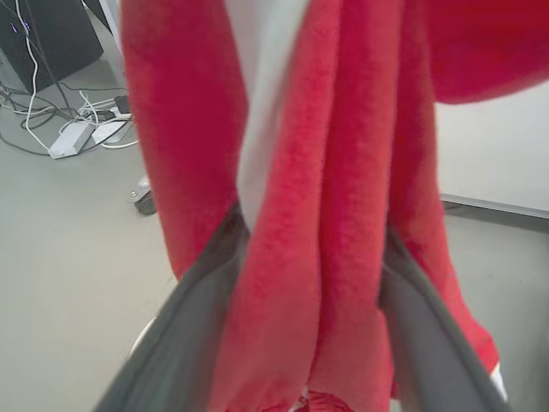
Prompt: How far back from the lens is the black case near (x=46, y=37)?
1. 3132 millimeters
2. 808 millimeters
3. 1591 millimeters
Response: 3.

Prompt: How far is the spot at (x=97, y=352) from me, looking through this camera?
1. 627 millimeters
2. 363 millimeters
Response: 1.

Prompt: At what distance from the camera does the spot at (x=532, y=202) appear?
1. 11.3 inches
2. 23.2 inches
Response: 2.

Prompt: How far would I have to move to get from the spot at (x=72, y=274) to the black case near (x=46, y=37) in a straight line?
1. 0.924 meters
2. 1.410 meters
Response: 2.

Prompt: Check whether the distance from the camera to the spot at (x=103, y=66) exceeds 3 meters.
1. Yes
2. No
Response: 2.

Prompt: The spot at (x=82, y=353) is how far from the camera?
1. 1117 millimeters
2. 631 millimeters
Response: 2.

